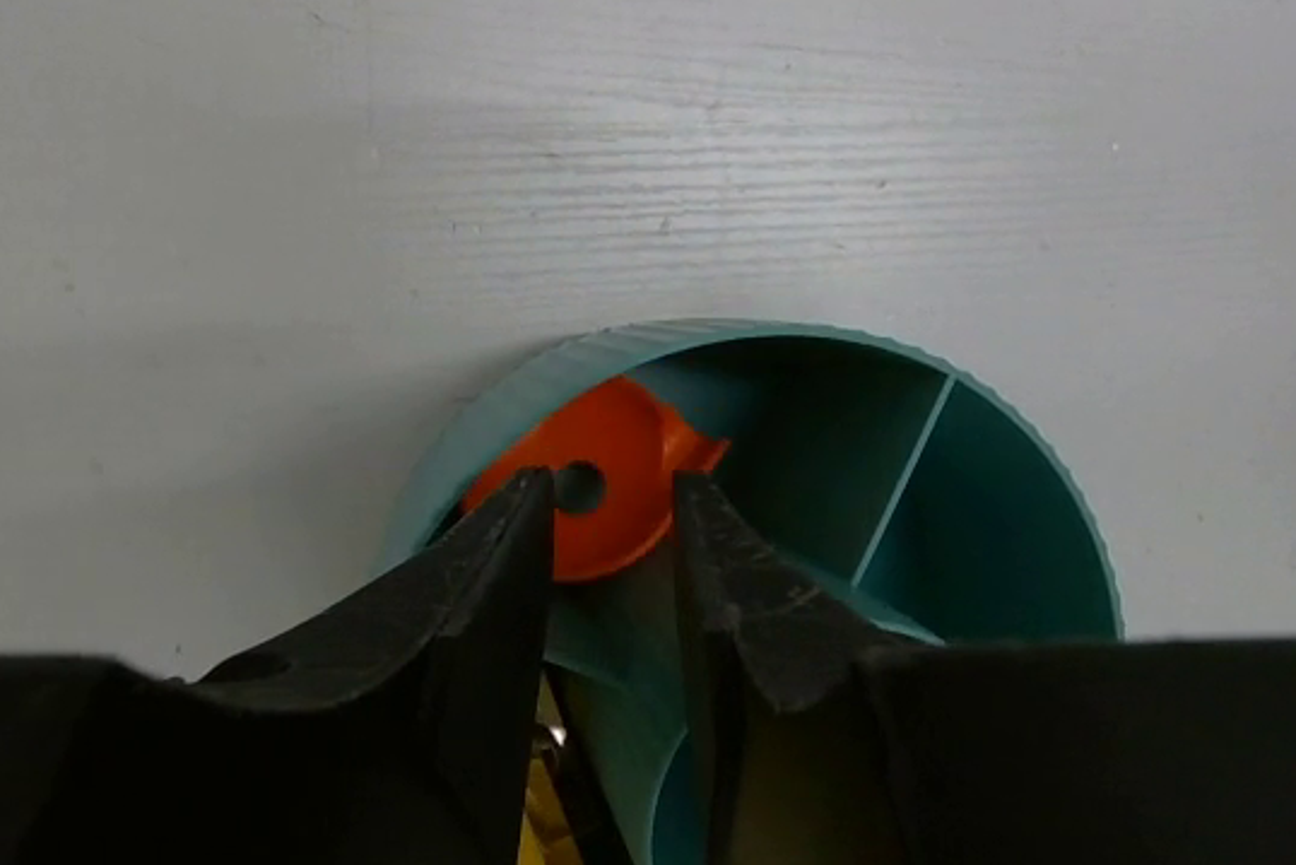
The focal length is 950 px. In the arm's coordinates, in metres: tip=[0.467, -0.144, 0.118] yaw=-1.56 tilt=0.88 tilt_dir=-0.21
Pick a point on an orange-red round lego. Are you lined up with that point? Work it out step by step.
Orange-red round lego: pixel (613, 444)
Spot straight below the gripper: (560, 459)
Gap right in the image ≈ 0.010 m
Gap up in the image ≈ 0.003 m
Image right, in the arm's axes = (cos(yaw), sin(yaw)) = (cos(-1.56), sin(-1.56)) = (0.011, -1.000)
Image up, in the arm's axes = (-sin(yaw), cos(yaw)) = (1.000, 0.011)
Move = gap right × image right + gap up × image up = 0.010 × (0.011, -1.000) + 0.003 × (1.000, 0.011) = (0.003, -0.010) m
Target = tip + move = (0.467, -0.144) + (0.003, -0.010) = (0.470, -0.154) m
Length of the move = √(0.003² + (-0.010)²) = 0.010 m
Lined up (within 0.02 m)? 0.010 < 0.02, so yes
